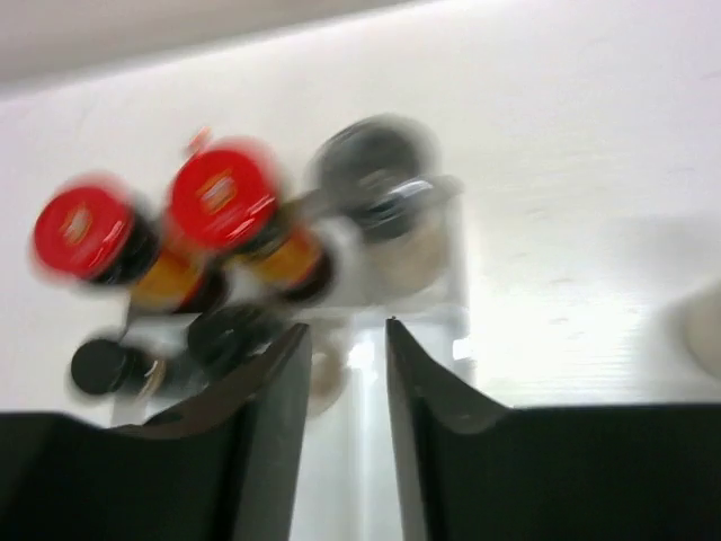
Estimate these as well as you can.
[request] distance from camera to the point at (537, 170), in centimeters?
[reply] Its depth is about 35.2 centimeters.
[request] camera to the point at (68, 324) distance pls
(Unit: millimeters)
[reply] Estimated at 411 millimeters.
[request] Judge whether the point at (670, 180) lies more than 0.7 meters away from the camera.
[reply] nope
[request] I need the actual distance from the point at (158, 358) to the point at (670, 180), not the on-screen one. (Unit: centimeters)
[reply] Approximately 38.7 centimeters.
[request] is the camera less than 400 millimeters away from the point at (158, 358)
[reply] yep
